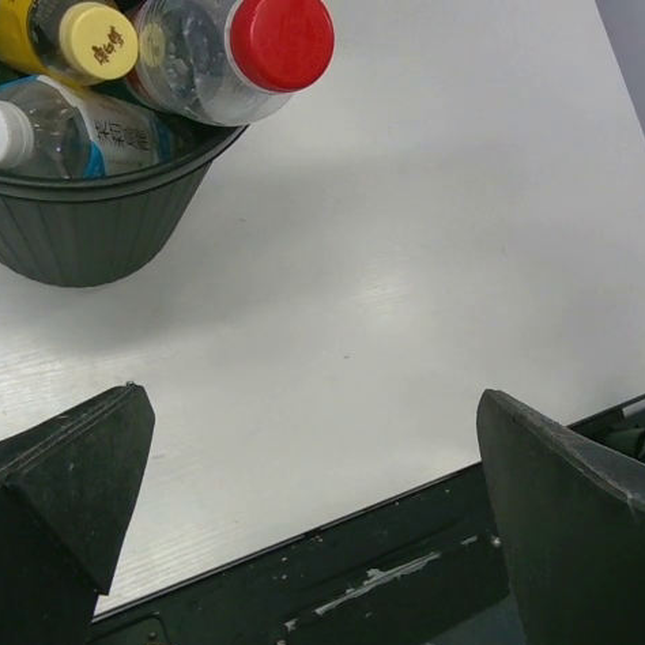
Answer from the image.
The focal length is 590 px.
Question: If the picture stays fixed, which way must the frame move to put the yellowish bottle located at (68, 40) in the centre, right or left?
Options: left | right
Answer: left

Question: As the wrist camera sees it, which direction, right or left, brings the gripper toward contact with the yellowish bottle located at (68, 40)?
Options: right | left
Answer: left

